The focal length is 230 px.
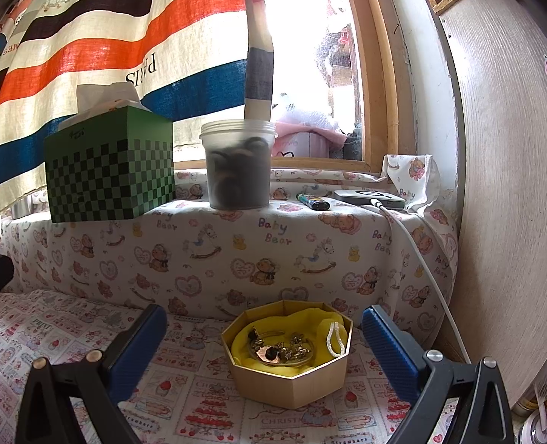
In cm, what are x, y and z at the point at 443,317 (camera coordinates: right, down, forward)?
(23.4, 12.5, 23.3)

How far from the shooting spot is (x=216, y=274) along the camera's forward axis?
10.36 inches

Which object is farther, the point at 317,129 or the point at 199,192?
the point at 317,129

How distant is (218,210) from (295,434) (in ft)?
0.76

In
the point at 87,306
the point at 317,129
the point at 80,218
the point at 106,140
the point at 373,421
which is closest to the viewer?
the point at 373,421

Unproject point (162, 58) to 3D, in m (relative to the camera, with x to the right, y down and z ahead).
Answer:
(-0.159, -0.246, 0.250)

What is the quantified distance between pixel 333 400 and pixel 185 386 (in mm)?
136

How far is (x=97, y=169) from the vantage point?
8.19 inches

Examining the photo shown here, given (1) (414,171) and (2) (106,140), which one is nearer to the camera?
(2) (106,140)

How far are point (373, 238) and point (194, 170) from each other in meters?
0.28

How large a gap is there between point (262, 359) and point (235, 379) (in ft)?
0.11

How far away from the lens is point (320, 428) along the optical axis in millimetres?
122

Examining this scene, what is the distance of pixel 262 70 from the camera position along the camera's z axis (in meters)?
0.22

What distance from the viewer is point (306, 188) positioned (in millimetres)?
343

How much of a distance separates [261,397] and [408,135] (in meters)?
0.42

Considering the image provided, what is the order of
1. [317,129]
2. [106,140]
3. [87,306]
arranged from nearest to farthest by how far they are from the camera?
[106,140] < [87,306] < [317,129]

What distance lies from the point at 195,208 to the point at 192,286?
97mm

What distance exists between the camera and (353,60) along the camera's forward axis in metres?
0.39

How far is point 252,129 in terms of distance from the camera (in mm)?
242

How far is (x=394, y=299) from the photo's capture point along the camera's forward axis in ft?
0.79

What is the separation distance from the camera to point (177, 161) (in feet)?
1.24

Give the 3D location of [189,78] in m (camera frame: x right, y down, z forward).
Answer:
(-0.111, -0.200, 0.258)
